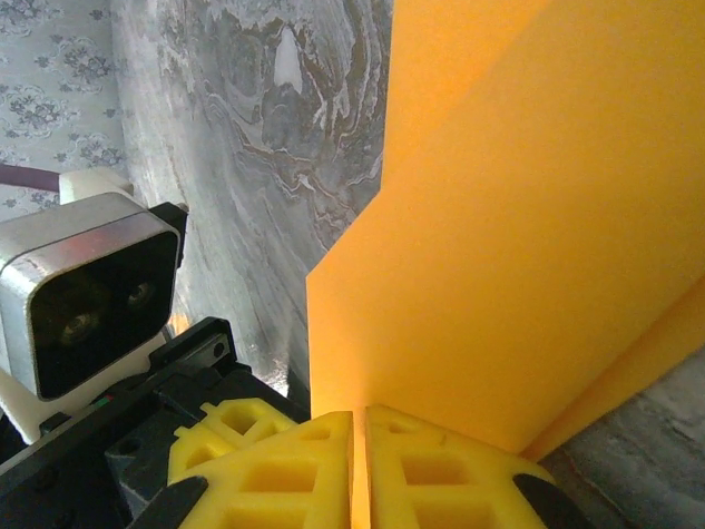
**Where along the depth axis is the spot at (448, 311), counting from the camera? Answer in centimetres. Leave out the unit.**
8.0

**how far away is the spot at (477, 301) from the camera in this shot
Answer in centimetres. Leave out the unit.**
7.5

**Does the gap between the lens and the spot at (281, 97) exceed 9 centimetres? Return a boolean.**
true

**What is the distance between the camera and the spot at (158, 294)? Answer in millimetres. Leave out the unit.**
128

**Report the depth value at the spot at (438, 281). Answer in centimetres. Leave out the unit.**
8.2

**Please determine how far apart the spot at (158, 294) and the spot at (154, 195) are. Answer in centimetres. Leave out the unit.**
33.8

